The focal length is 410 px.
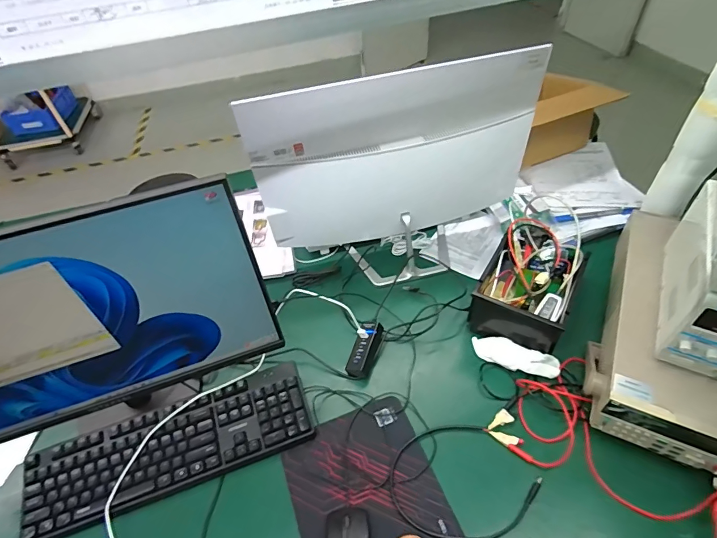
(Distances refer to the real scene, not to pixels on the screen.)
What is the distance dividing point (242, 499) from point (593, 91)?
1.102 m

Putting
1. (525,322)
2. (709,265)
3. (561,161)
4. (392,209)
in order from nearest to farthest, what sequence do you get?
(709,265), (525,322), (392,209), (561,161)

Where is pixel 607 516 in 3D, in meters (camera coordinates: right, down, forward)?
(0.355, 0.353, 0.586)

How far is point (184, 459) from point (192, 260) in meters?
0.339

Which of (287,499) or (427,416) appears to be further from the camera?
(427,416)

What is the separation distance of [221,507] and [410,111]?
0.729 metres

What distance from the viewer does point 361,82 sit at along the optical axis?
0.683 m

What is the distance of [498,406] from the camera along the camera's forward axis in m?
0.693

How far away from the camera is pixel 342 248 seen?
97.2 cm

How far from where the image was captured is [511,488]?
23.98 inches

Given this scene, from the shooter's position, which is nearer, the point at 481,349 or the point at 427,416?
the point at 427,416

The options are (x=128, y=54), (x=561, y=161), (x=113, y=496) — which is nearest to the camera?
(x=128, y=54)

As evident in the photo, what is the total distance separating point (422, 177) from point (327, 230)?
0.240 m

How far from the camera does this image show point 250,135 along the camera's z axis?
692mm

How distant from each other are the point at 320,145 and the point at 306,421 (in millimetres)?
473

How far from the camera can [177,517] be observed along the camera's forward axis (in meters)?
0.615

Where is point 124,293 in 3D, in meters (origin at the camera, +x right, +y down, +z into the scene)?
(-0.291, 0.031, 0.511)

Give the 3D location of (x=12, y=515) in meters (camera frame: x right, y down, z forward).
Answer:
(-0.531, 0.378, 0.631)

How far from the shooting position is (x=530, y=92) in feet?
2.518

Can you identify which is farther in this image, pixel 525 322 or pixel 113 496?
pixel 525 322

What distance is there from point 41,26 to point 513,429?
2.519 feet

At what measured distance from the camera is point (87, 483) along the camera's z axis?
2.052 feet

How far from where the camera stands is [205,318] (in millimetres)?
583
